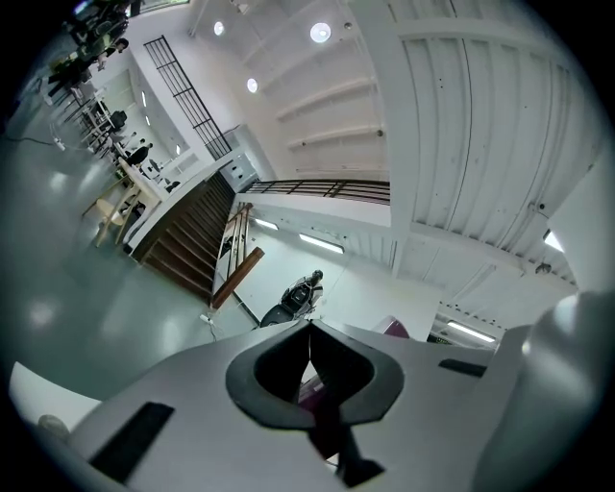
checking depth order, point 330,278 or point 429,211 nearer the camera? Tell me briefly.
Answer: That would be point 429,211.
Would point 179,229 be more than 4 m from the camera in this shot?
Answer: no
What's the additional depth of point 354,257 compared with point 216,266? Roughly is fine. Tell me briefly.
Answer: Estimated 0.6 m.
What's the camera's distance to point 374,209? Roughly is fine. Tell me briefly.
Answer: It's 2.0 m away.
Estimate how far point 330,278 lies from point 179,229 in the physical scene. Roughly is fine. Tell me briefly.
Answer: approx 3.1 m
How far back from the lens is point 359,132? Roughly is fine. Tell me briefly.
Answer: The camera is 4.0 m from point 359,132.
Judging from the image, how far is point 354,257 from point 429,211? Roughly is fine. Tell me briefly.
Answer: 1.9 m or so.
